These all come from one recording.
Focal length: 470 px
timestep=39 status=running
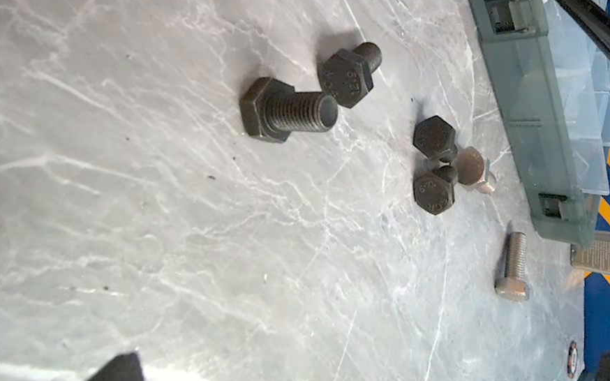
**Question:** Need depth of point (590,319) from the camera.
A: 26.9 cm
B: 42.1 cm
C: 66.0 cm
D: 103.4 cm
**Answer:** C

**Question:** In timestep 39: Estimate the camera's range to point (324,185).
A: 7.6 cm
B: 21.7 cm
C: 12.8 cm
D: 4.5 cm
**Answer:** B

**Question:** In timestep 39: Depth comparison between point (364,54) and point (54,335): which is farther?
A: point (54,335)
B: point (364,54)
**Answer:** B

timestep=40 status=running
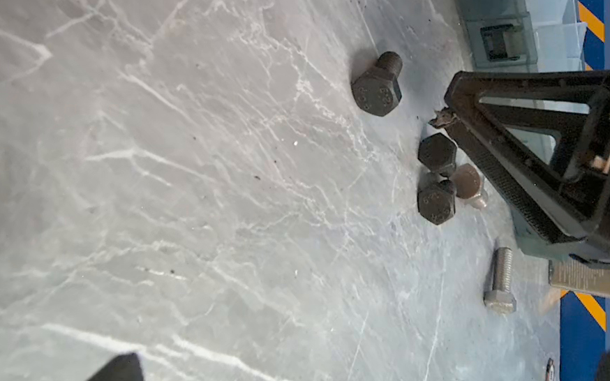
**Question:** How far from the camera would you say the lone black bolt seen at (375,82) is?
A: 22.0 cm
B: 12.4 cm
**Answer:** A

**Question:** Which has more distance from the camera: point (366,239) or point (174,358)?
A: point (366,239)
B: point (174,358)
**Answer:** A

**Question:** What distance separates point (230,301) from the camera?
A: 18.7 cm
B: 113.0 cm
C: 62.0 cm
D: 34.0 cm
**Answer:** A

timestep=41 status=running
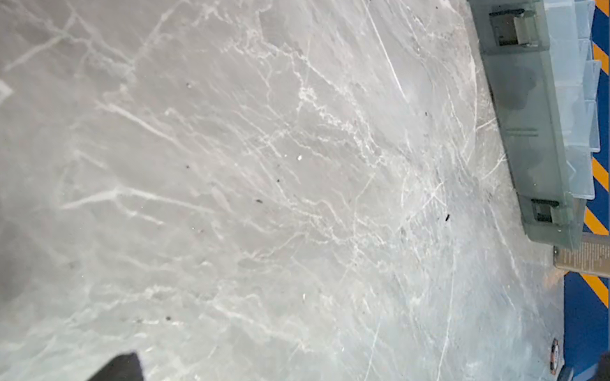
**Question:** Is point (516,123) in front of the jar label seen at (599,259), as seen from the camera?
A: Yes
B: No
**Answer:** A

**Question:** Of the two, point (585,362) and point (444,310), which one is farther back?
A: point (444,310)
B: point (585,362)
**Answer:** B

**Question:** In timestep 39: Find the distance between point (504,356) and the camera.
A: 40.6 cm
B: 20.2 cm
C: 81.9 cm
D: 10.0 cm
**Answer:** A

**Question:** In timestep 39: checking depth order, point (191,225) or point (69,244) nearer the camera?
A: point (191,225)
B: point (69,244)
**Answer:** B

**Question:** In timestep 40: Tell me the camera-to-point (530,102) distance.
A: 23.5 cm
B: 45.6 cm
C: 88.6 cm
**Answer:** A

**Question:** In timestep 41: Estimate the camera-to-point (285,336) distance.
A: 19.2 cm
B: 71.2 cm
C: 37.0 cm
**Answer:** A

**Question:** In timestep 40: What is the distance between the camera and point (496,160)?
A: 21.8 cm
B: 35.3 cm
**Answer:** A

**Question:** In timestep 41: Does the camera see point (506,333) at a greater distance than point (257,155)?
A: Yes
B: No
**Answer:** A

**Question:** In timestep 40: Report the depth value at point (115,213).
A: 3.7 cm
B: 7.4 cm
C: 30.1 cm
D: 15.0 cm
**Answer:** D

